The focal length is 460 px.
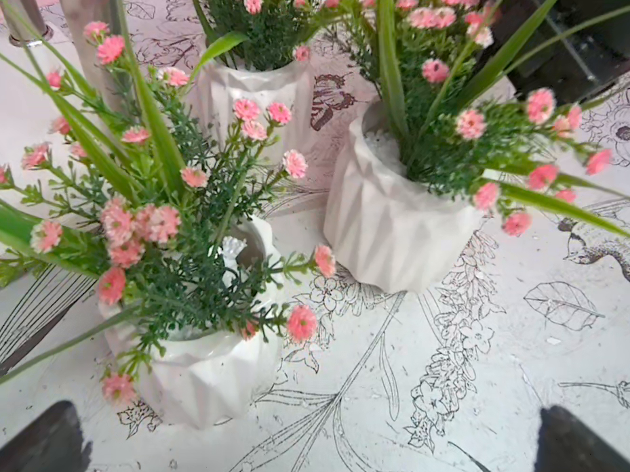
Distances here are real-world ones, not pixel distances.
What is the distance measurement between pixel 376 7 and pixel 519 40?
68mm

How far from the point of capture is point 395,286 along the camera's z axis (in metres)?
0.290

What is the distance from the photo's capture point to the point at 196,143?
16.5cm

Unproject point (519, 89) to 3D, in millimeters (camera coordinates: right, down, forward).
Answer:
(99, -67, 215)

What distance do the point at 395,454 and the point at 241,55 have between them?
23.9cm

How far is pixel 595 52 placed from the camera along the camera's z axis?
185 mm

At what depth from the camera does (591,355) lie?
11.56 inches

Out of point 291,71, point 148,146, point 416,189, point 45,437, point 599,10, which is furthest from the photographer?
point 291,71

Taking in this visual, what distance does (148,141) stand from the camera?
153 millimetres

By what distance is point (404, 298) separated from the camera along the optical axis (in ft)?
1.005

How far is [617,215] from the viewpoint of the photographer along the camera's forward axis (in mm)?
361

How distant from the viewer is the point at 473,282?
1.041 feet

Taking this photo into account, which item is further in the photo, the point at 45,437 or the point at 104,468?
the point at 104,468

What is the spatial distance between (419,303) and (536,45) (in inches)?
6.57

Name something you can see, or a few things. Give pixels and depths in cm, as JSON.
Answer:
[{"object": "pink plant", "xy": [394, 210], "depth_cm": 24.7}]

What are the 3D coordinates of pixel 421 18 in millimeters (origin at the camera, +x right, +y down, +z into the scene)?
(50, -97, 205)

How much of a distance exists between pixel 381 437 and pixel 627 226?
0.823 feet

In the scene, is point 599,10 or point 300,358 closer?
point 599,10
